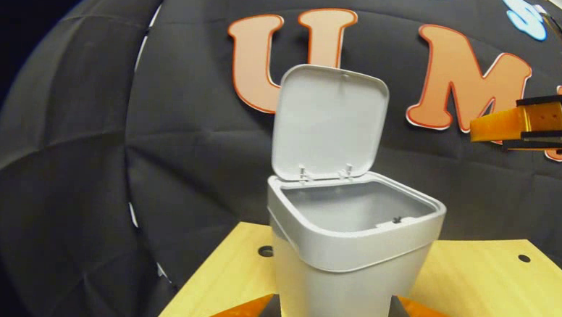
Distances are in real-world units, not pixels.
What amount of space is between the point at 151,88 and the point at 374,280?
0.759 m

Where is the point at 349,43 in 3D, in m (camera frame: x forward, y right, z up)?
(0.482, 0.142, 0.319)

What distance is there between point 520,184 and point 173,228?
120.7cm

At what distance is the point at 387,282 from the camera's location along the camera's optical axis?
24.2 cm

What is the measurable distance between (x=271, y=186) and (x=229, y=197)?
1.381 ft

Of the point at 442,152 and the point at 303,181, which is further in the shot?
the point at 442,152

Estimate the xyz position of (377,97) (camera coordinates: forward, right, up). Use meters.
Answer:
(0.397, 0.173, 0.136)

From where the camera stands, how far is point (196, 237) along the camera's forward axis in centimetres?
77.0

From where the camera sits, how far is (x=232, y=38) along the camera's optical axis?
0.562 m

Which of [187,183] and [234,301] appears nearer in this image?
[234,301]

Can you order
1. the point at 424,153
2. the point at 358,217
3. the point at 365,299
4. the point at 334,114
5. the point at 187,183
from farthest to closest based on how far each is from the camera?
the point at 187,183, the point at 424,153, the point at 358,217, the point at 334,114, the point at 365,299

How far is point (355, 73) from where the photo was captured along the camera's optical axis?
1.176 feet

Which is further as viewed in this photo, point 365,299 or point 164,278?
point 164,278

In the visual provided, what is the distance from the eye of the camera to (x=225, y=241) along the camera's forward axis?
69.0 cm

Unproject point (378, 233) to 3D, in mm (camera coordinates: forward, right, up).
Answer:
(211, 98, -87)

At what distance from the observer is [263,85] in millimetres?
582

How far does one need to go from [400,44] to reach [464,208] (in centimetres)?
58.2

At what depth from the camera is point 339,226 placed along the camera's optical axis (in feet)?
1.515

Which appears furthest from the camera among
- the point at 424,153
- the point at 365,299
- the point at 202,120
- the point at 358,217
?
the point at 202,120

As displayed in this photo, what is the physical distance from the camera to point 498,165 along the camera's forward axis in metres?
0.456

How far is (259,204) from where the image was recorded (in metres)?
0.716

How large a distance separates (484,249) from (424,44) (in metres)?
0.771

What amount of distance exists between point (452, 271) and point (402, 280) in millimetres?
384
